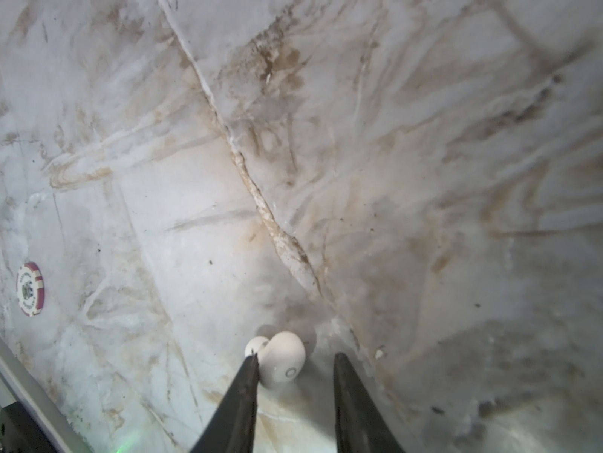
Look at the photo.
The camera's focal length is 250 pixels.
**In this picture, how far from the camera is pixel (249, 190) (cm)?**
I'd say 11.2 cm.

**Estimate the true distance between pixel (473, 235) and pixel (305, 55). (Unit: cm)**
Approximately 8.6 cm.

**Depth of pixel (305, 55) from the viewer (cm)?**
Maybe 10.0 cm.

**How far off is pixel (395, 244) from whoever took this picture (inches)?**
Approximately 3.5 in.

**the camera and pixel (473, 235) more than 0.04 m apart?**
Yep.

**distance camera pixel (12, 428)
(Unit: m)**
It's roughly 0.197 m from the lens.

